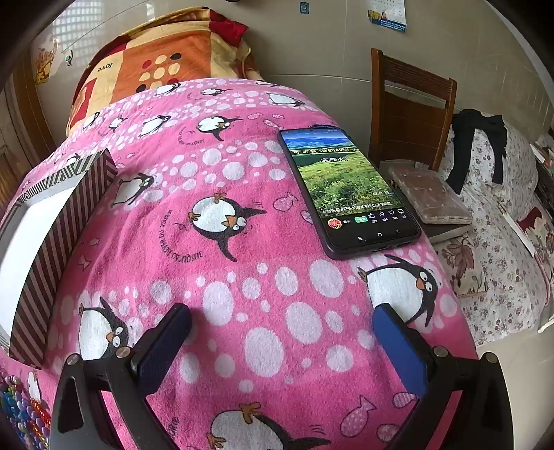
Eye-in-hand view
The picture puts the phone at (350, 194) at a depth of 0.143 m.
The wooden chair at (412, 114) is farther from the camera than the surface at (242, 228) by 0.399 m.
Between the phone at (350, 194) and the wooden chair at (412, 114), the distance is 0.706 m.
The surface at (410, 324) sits 0.095 m from the camera.
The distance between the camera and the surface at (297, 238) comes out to 0.129 m.
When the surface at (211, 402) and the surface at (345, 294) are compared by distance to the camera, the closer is the surface at (211, 402).
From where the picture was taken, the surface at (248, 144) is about 0.188 m away.
